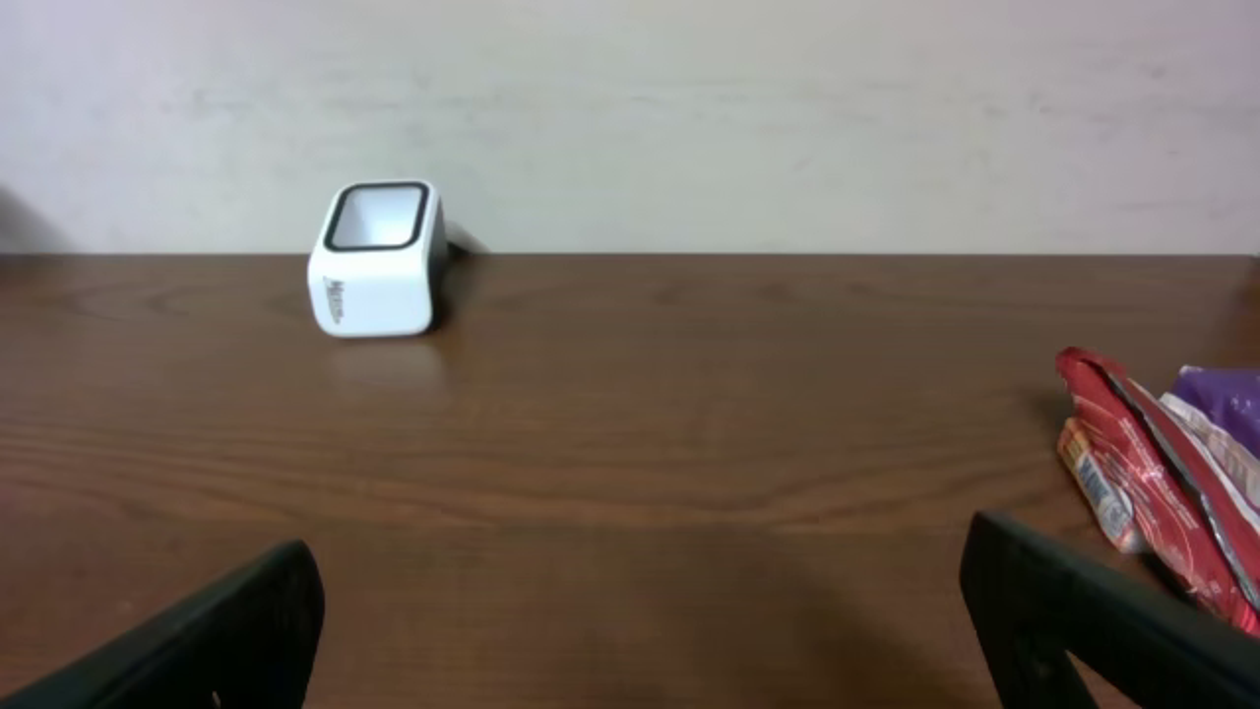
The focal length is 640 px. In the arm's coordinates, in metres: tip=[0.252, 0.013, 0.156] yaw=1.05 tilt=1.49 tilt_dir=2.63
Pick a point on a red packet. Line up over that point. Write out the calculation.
Red packet: at (1113, 444)
Where the gripper would land: below the image
Offset right in the image: about 0.236 m
Offset up in the image: about 0.185 m
Image right, in the arm's axes = (cos(yaw), sin(yaw)) = (cos(1.05), sin(1.05)) = (0.498, 0.867)
Image up, in the arm's axes = (-sin(yaw), cos(yaw)) = (-0.867, 0.498)
Move = offset right * image right + offset up * image up = 0.236 * (0.498, 0.867) + 0.185 * (-0.867, 0.498) = (-0.043, 0.297) m
Goal = tip + move = (0.252, 0.013) + (-0.043, 0.297) = (0.209, 0.310) m
Length of the move = sqrt((-0.043)^2 + 0.297^2) = 0.300 m
Already lined up (within 0.02 m)? 0.300 >= 0.02, so no
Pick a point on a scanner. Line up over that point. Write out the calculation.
Scanner: at (378, 260)
Where the gripper would land: below the image
Offset right in the image: about -0.181 m
Offset up in the image: about 0.361 m
Image right, in the arm's axes = (cos(yaw), sin(yaw)) = (cos(1.05), sin(1.05)) = (0.498, 0.867)
Image up, in the arm's axes = (-sin(yaw), cos(yaw)) = (-0.867, 0.498)
Move = offset right * image right + offset up * image up = -0.181 * (0.498, 0.867) + 0.361 * (-0.867, 0.498) = (-0.403, 0.023) m
Goal = tip + move = (0.252, 0.013) + (-0.403, 0.023) = (-0.151, 0.036) m
Length of the move = sqrt((-0.403)^2 + 0.023^2) = 0.404 m
Already lined up (within 0.02 m)? 0.404 >= 0.02, so no
